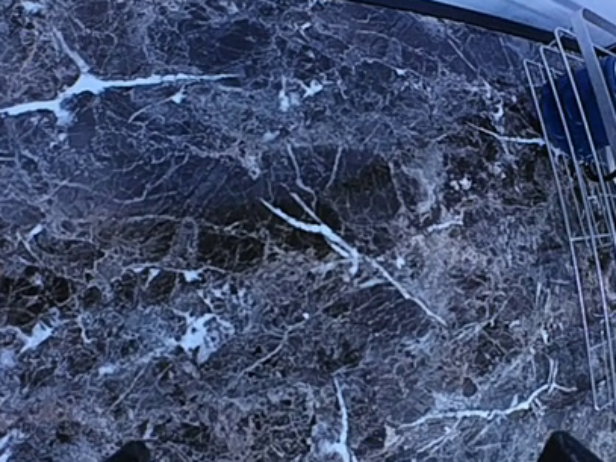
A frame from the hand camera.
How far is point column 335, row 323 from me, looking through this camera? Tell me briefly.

0.337 m.

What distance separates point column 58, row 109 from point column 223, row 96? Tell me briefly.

Roughly 0.109 m.

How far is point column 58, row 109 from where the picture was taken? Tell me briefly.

0.274 m.

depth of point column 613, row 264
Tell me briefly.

Roughly 0.540 m from the viewpoint.

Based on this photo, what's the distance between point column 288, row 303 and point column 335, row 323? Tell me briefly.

About 0.036 m apart.

